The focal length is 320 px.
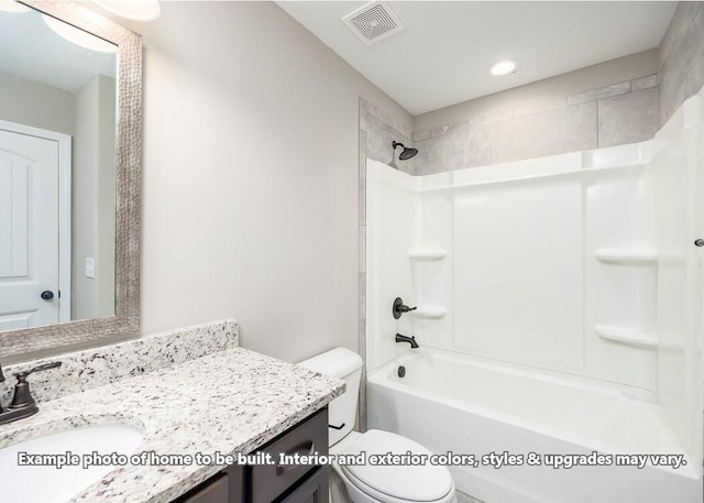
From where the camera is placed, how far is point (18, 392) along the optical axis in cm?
74

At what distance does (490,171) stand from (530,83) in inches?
25.4

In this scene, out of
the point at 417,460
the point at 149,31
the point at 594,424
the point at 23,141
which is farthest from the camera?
the point at 594,424

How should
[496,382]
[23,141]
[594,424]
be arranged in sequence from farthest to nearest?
[496,382], [594,424], [23,141]

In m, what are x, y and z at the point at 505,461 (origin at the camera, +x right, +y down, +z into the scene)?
(0.76, 1.04, 1.56)

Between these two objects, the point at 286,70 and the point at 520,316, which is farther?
the point at 520,316

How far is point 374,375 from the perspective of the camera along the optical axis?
207 cm

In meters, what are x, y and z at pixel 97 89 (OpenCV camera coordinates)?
(-0.76, -0.48, 0.95)

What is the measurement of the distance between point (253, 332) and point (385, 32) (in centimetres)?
163

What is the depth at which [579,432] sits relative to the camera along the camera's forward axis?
185 centimetres

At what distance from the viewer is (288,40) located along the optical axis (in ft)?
5.09

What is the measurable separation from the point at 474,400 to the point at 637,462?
1013mm

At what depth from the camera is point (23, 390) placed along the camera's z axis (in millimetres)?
741

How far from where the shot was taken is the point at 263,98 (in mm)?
1423

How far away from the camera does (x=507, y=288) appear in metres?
2.21

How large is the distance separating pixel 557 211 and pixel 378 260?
3.89ft

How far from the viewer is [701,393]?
3.89 feet

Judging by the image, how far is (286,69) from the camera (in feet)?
5.04

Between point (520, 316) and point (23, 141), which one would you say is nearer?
point (23, 141)

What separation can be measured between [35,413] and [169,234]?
573 millimetres

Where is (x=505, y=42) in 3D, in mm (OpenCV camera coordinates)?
(849, -1156, 1746)

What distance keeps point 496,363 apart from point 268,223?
1855 millimetres

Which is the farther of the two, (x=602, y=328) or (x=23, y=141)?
(x=602, y=328)
